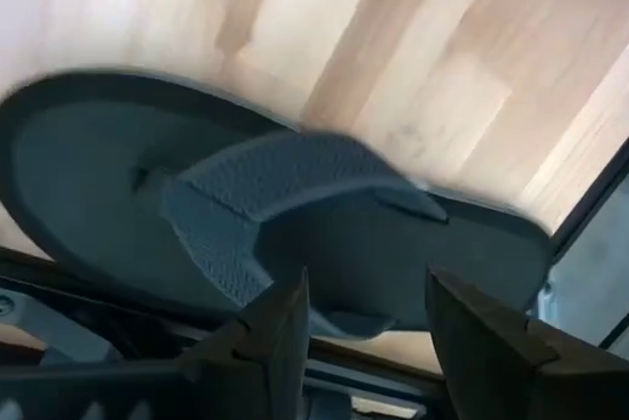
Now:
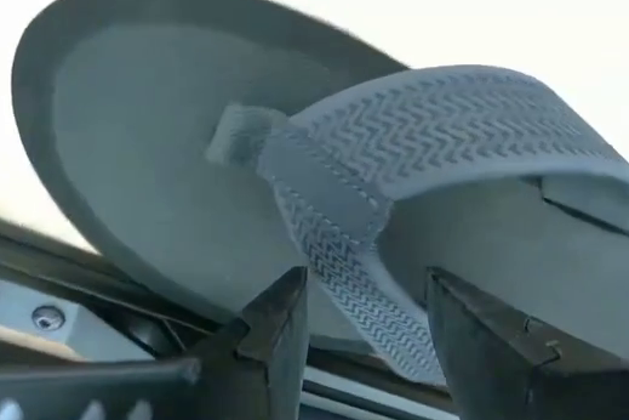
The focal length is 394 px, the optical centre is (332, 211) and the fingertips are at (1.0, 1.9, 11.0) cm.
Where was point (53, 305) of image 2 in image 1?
[4, 296]
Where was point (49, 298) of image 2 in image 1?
[0, 290]
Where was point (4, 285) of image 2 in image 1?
out of view
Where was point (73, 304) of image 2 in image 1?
[20, 294]
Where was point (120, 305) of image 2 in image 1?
[62, 294]
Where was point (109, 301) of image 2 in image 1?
[52, 291]
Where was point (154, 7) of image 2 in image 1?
[90, 93]
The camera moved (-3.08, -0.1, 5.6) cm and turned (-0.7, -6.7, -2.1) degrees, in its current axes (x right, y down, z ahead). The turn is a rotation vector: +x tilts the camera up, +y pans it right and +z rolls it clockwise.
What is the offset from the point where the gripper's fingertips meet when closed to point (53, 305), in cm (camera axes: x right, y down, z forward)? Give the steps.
In image 1: (4, 296)
Lens distortion: small
Without the rotation = (4, 296) rotated by (0.7, 6.7, 2.1) degrees = (74, 274)
Shift in y = 274 - 305 = -31 px
Pixels from centre = 274 - 211 = 63 px
Depth = (focal length · move down - pixels from centre · move ahead) / shift = (394 · (-0.1) - 63 · 5.6) / (-31) = (-39.4 - 352.8) / (-31) = -392.2 / (-31) = 12.7 cm
Right of the camera ≈ -9.2 cm
Down from the camera ≈ 3.0 cm
Offset = (right, down, depth) - fingertips = (-9.2, 3.0, 12.7) - (1.0, 1.9, 11.0) = (-10.2, 1.1, 1.7) cm
Between the fingers? no
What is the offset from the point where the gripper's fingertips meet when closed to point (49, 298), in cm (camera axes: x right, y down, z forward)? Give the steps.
In image 1: (0, 290)
Lens distortion: small
Without the rotation = (0, 290) rotated by (0.7, 6.7, 2.1) degrees = (70, 268)
Shift in y = 268 - 298 = -30 px
Pixels from centre = 268 - 211 = 57 px
Depth = (focal length · move down - pixels from centre · move ahead) / shift = (394 · (-0.1) - 57 · 5.6) / (-30) = (-39.4 - 319.2) / (-30) = -358.6 / (-30) = 12.0 cm
Right of the camera ≈ -8.8 cm
Down from the camera ≈ 2.7 cm
Offset = (right, down, depth) - fingertips = (-8.8, 2.7, 12.0) - (1.0, 1.9, 11.0) = (-9.8, 0.8, 1.0) cm
Between the fingers? no
